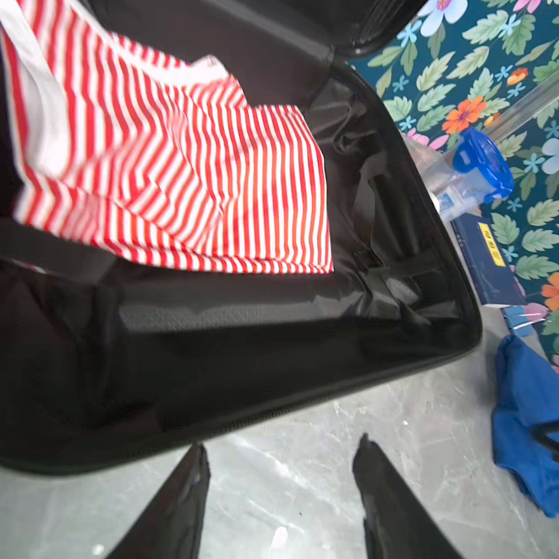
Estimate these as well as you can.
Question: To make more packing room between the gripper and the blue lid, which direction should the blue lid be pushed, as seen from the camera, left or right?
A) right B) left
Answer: A

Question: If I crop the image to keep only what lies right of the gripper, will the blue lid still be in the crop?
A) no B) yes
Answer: B

